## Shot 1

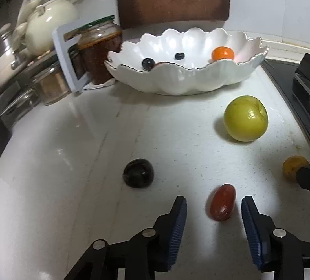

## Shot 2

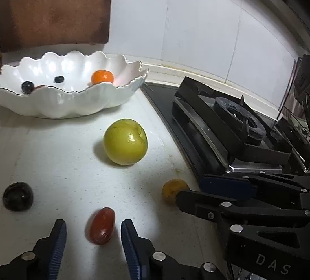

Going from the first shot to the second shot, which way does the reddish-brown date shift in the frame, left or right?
left

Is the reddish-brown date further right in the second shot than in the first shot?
no

